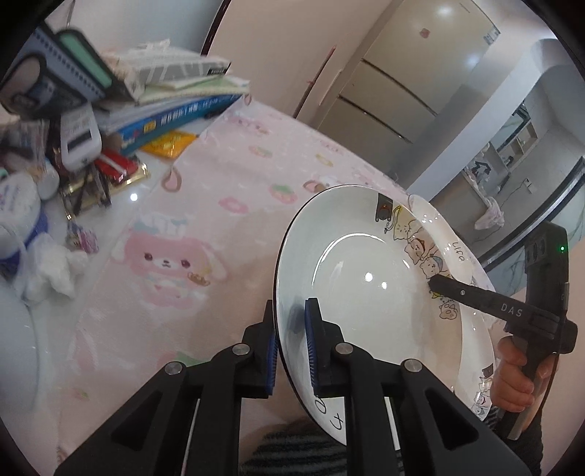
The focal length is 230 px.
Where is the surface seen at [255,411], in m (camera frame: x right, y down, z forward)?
(-0.023, 0.103, 0.112)

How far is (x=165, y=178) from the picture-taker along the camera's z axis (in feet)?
0.600

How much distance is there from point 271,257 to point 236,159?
134mm

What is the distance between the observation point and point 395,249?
0.654 feet

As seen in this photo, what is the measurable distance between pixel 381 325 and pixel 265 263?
0.352ft

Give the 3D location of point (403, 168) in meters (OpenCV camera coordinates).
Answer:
(0.857, -0.605, 1.508)

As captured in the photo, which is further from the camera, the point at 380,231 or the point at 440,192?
the point at 440,192

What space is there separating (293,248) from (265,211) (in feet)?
0.327

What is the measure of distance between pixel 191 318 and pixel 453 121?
1729 mm

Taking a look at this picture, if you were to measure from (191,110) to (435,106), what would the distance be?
124.8 centimetres

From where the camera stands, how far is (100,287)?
0.109 m

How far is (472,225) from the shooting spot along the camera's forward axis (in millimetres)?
1511

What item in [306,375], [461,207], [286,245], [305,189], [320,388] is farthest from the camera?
[461,207]

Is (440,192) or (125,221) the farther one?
(440,192)

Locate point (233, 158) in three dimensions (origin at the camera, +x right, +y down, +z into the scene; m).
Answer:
(-0.069, -0.104, 0.245)

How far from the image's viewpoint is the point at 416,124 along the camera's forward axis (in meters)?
0.973

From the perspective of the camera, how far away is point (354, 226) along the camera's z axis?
181 millimetres

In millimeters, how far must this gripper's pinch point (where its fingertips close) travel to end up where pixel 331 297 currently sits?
33

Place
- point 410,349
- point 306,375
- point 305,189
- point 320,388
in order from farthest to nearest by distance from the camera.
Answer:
point 305,189
point 410,349
point 306,375
point 320,388

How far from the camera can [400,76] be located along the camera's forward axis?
78.3cm

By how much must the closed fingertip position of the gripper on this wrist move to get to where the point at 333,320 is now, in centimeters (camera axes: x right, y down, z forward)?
(2.8, 1.4, 1.2)

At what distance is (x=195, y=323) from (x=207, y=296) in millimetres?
21

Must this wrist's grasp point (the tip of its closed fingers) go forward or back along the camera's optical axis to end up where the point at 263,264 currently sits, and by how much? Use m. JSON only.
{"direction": "forward", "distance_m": 0.053}

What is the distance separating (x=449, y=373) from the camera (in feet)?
0.467

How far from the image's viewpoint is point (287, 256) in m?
0.121

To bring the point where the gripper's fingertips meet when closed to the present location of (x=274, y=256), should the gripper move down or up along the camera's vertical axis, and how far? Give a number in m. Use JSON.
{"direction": "up", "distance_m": 0.026}

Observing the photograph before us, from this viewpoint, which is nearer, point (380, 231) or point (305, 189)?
point (380, 231)
